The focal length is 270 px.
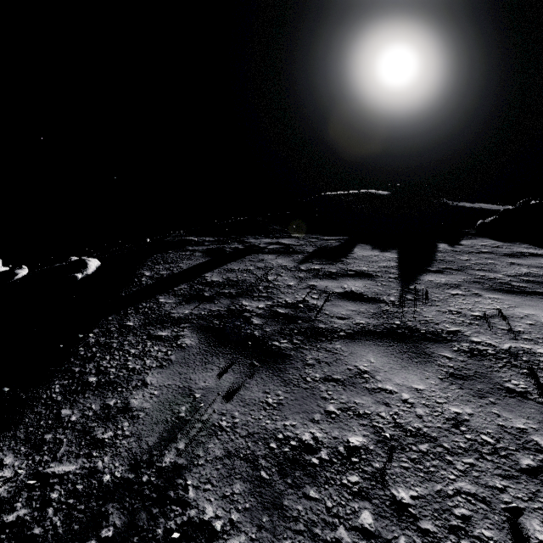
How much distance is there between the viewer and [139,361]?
105 inches

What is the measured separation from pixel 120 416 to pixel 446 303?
3877 millimetres

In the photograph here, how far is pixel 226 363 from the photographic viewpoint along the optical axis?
2.54 metres

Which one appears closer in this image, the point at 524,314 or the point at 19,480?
the point at 19,480

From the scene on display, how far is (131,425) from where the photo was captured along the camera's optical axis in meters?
1.89

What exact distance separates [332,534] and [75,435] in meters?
1.74

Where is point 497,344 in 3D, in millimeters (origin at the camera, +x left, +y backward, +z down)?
(-2149, -2580, 689)

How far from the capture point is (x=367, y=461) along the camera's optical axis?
1515 millimetres

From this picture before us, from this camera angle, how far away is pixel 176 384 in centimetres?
228

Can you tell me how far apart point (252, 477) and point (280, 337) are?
1.57 metres

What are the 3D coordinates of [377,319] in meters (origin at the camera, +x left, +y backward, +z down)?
(-1.27, -3.28, 0.58)

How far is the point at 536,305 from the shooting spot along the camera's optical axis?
3.36m

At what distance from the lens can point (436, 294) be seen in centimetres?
395

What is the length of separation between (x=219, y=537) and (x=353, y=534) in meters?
0.60

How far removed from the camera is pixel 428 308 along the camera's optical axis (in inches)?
137

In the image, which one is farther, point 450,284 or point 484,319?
point 450,284

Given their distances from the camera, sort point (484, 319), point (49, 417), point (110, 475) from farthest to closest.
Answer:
point (484, 319)
point (49, 417)
point (110, 475)

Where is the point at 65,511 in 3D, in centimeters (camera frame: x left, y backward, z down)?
(106, -140, 124)

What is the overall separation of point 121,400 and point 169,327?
124 cm

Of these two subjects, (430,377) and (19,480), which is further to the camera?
(430,377)

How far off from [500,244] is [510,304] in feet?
15.3

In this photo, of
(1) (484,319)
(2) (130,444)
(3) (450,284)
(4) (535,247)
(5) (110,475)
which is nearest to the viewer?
(5) (110,475)

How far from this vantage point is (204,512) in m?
1.33
